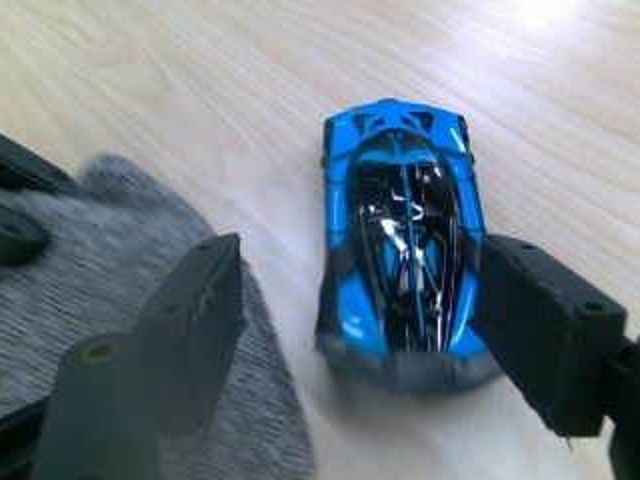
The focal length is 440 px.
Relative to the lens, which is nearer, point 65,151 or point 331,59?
point 65,151

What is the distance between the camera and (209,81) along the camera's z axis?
272mm

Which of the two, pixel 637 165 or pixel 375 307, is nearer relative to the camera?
pixel 375 307

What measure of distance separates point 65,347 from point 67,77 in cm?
23.2

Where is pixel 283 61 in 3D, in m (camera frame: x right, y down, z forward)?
(-0.024, -0.114, 0.277)

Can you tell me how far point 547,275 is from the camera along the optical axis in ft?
0.24

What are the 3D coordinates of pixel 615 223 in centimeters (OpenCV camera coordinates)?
(13.1, -0.7, 19.1)

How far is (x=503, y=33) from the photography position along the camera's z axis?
0.907 feet

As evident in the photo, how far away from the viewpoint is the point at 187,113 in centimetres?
25.6

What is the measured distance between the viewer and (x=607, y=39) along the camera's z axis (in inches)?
10.40

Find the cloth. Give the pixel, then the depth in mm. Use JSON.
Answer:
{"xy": [97, 299], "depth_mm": 132}

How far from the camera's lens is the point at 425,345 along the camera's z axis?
137 mm

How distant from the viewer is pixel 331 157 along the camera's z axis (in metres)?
0.19

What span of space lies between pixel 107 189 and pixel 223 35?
189mm

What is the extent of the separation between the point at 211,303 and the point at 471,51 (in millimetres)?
260

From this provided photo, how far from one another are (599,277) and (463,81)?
0.14 m

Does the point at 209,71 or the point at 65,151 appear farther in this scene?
the point at 209,71

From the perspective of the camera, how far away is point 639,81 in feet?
0.79
